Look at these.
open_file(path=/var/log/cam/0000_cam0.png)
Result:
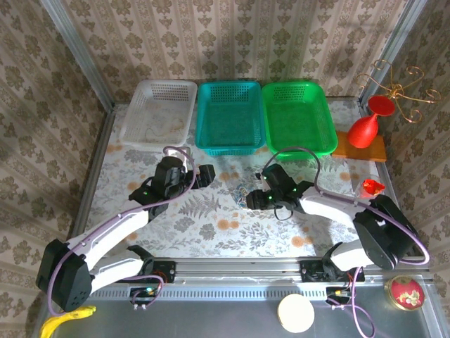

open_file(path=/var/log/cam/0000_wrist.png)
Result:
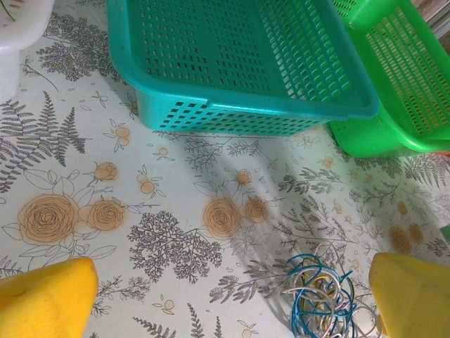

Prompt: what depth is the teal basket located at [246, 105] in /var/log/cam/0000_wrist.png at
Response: 201 millimetres.

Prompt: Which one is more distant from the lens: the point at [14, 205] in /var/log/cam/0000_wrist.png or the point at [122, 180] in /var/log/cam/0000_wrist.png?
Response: The point at [122, 180] in /var/log/cam/0000_wrist.png.

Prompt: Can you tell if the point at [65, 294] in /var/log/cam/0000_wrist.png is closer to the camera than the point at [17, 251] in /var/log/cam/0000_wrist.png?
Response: Yes.

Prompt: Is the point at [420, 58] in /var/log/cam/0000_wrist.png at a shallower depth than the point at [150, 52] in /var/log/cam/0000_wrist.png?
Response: No.

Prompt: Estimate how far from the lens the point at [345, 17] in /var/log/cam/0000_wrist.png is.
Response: 550 millimetres.

